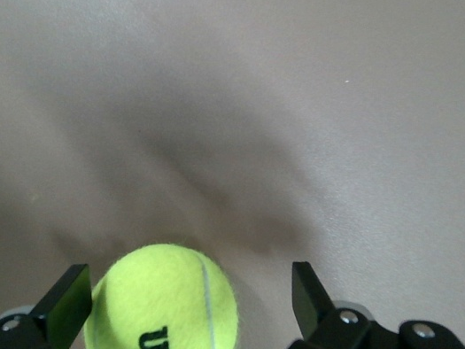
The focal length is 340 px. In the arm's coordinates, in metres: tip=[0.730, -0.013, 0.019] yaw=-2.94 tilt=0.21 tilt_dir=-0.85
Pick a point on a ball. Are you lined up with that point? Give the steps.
Ball: at (160, 306)
Going straight down, the gripper lands at: (192, 276)
Offset right in the picture ≈ -0.005 m
Offset up in the picture ≈ -0.001 m
Picture right, in the arm's axes = (cos(yaw), sin(yaw)) = (cos(-2.94), sin(-2.94)) = (-0.980, -0.200)
Picture up, in the arm's axes = (-sin(yaw), cos(yaw)) = (0.200, -0.980)
Move = offset right × picture right + offset up × picture up = -0.005 × (-0.980, -0.200) + (-0.001) × (0.200, -0.980) = (0.005, 0.002) m
Target = tip + move = (0.730, -0.013) + (0.005, 0.002) = (0.735, -0.011) m
Length of the move = √(0.005² + 0.002²) = 0.005 m
Lined up (within 0.02 m)? 0.005 < 0.02, so yes
